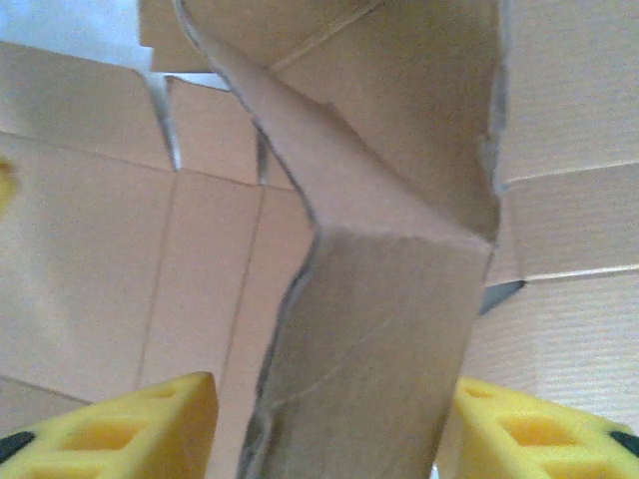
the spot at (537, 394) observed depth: 0.201 m
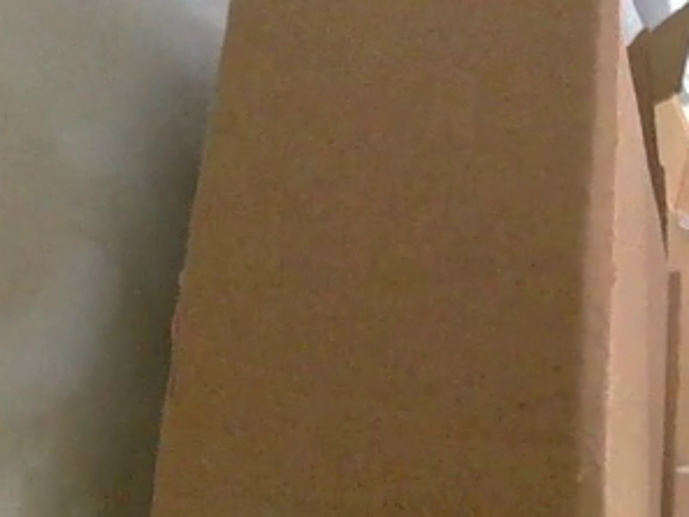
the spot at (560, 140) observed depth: 0.095 m
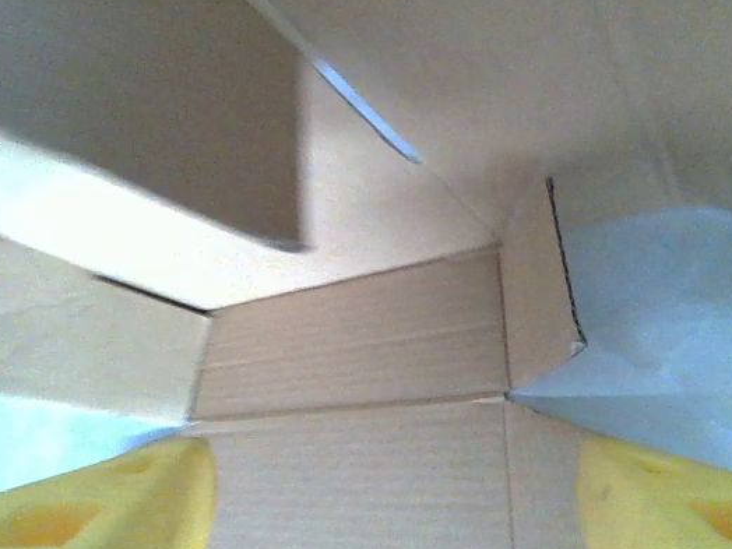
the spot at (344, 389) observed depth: 0.201 m
